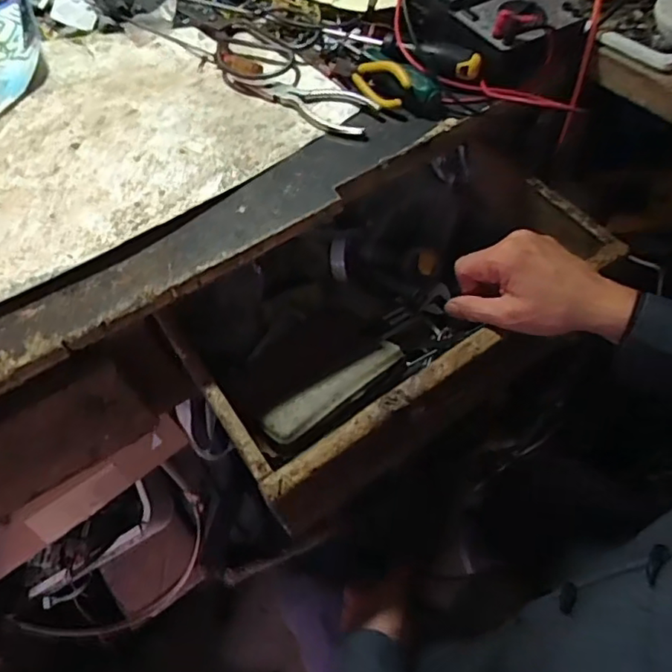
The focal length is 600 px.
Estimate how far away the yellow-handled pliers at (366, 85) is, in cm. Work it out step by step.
Edge pixels: (337, 58), (402, 102)
Real size across the view ≈ 7.5 cm
Size in pixels = sqrt((402 - 337)^2 + (102 - 58)^2) = 78 px
Distance from the camera = focal length * real size / size in pixels = 600 * 7.5 / 78 = 57.7 cm
